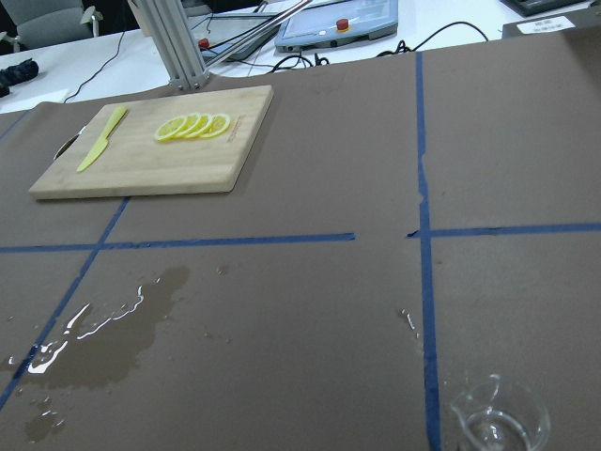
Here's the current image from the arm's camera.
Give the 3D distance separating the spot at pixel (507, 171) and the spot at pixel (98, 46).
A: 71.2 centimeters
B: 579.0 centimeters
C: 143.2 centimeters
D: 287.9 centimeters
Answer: C
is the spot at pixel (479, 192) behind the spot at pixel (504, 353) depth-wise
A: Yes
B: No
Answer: A
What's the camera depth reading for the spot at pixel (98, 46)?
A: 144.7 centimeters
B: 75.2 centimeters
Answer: A
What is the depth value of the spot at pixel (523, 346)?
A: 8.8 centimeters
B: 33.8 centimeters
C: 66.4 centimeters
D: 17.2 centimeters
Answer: B
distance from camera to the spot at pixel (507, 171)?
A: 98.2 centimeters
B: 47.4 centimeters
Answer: B
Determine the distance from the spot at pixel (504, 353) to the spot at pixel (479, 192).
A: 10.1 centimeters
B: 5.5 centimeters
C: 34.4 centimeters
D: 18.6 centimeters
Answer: D
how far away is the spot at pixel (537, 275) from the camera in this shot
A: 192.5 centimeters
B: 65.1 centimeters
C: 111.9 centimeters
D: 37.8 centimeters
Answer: D
